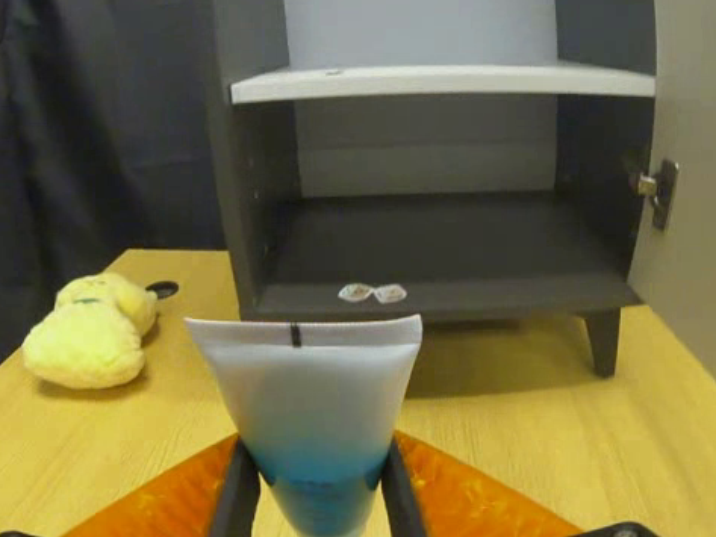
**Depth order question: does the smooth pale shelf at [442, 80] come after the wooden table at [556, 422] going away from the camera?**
No.

